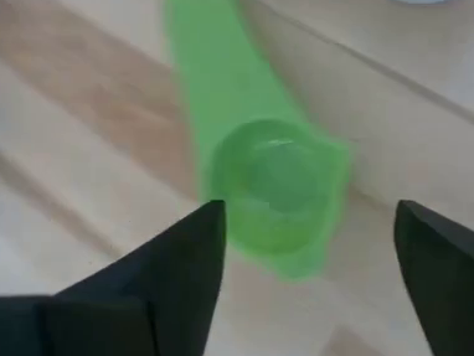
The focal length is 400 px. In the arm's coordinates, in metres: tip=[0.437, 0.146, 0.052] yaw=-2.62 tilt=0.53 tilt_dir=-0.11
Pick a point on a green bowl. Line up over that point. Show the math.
Green bowl: pixel (267, 187)
Where the gripper would land: (358, 192)
Error right in the image ~ -0.031 m
Error up in the image ~ 0.002 m
Image right, in the arm's axes = (cos(yaw), sin(yaw)) = (cos(-2.62), sin(-2.62)) = (-0.867, -0.498)
Image up, in the arm's axes = (-sin(yaw), cos(yaw)) = (0.498, -0.867)
Move = error right * image right + error up * image up = -0.031 * (-0.867, -0.498) + 0.002 * (0.498, -0.867) = (0.028, 0.014) m
New position = tip + move = (0.437, 0.146) + (0.028, 0.014) = (0.465, 0.160) m
Distance to move = sqrt(0.028**2 + 0.014**2) = 0.031 m
Lined up to begin with (within 0.02 m)? 0.031 >= 0.02, so no
